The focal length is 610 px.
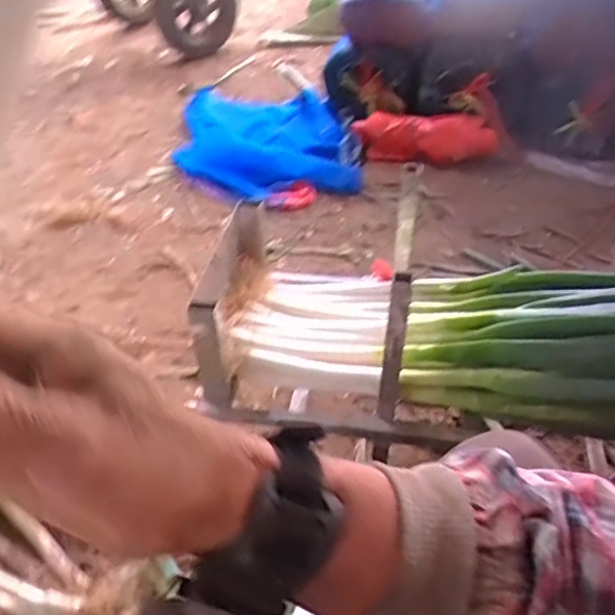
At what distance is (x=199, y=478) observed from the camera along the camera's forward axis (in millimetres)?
209

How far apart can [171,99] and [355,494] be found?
1.848 meters

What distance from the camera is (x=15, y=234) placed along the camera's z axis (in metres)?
1.386

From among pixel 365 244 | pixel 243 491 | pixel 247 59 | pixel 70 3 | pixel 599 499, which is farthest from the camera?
pixel 70 3

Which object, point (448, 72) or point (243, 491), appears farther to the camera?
point (448, 72)

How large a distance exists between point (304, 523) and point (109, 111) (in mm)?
1858

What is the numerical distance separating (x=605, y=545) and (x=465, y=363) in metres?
0.531

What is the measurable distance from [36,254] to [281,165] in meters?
0.611

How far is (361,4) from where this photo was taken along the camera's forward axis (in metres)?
1.538

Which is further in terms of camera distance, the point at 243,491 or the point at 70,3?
the point at 70,3

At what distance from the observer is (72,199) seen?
146.6cm

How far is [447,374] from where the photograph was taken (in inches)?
30.61

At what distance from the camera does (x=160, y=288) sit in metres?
1.259

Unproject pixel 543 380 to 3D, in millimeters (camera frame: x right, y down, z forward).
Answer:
(284, 87, 730)

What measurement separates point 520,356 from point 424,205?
25.46 inches

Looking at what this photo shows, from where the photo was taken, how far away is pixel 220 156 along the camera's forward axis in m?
1.583

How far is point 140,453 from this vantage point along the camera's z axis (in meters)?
0.200

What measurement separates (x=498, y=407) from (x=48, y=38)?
2285mm

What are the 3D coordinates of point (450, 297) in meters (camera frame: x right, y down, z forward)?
(0.214, -0.015, 0.906)

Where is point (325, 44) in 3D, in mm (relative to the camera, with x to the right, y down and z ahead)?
(57, -834, 1928)

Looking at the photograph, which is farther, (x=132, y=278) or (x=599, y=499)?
(x=132, y=278)

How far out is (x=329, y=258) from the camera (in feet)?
4.138

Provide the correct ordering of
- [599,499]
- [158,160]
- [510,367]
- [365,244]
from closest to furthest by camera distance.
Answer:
[599,499] → [510,367] → [365,244] → [158,160]
